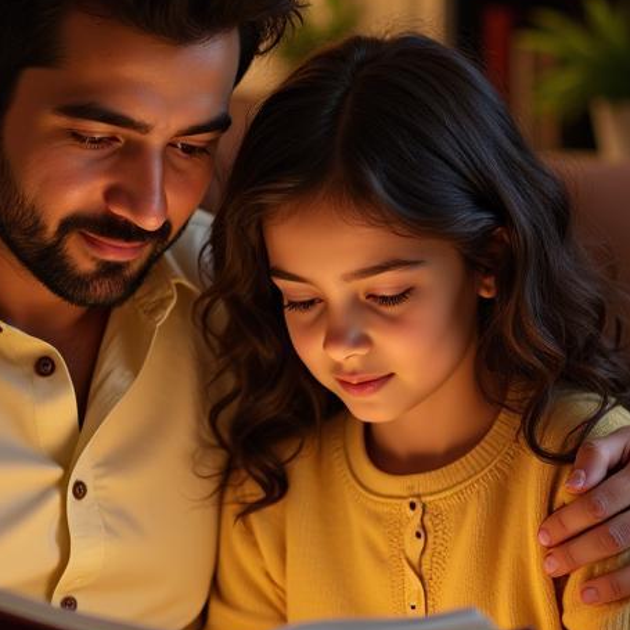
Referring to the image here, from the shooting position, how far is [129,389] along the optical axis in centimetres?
166

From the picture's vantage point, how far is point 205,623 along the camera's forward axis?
1.75 metres

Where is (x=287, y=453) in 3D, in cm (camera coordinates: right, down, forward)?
(-3, 13, 172)

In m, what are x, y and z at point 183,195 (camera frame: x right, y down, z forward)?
(-0.11, -0.10, 1.62)

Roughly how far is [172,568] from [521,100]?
2.47 m

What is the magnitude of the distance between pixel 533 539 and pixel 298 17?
54cm

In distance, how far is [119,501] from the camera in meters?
1.63

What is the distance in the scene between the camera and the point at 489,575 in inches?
61.9

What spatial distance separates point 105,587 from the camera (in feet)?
5.33

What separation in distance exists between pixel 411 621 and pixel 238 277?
54cm

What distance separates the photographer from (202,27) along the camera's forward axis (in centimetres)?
158

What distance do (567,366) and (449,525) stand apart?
0.56 ft

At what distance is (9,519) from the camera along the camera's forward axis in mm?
1578

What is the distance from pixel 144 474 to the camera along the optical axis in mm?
1654

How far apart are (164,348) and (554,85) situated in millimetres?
1986

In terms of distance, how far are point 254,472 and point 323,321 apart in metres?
0.21

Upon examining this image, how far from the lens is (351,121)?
1.58 meters

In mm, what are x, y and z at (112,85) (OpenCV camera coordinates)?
(-167, -190, 1565)
